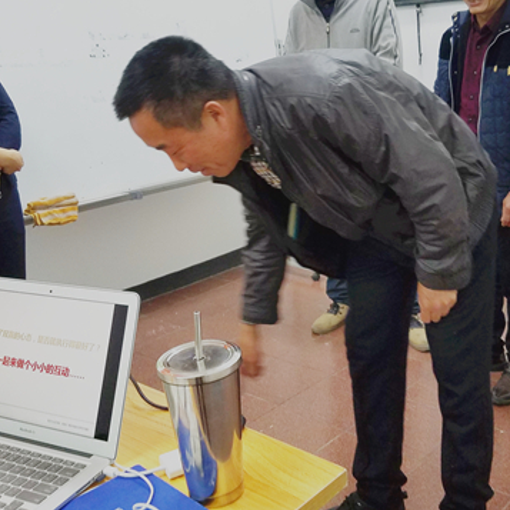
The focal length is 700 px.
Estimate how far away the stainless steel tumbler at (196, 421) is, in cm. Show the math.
Endpoints: (197, 311), (207, 506)
Actual size ≈ 23.0 cm
Apparent size = √((207 − 197)² + (506 − 311)²) = 195 px
Distance = focal length × actual size / apparent size = 700 × 23.0 / 195 = 82.6 cm
